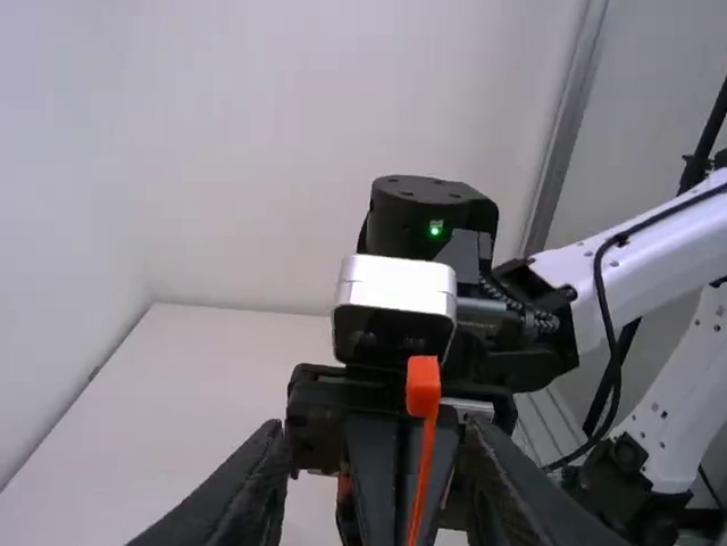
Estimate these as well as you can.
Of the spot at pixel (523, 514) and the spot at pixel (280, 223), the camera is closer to the spot at pixel (523, 514).
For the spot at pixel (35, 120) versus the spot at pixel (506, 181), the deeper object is the spot at pixel (506, 181).
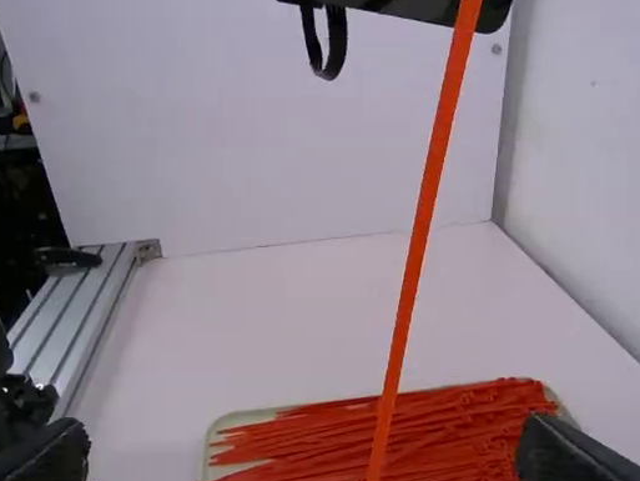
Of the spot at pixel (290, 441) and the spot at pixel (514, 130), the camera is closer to the spot at pixel (290, 441).
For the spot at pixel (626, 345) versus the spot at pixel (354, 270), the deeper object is the spot at pixel (354, 270).
